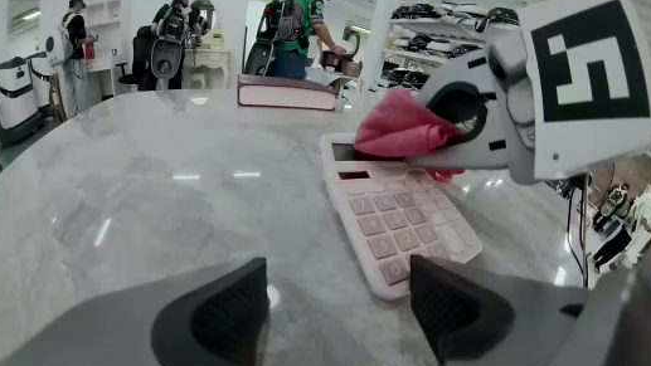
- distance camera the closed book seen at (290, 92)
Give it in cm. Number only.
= 38.2
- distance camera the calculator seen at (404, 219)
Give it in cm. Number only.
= 14.1
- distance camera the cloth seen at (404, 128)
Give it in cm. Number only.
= 15.7
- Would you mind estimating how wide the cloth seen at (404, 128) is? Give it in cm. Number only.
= 6.2
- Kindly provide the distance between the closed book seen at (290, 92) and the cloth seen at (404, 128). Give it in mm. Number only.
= 305
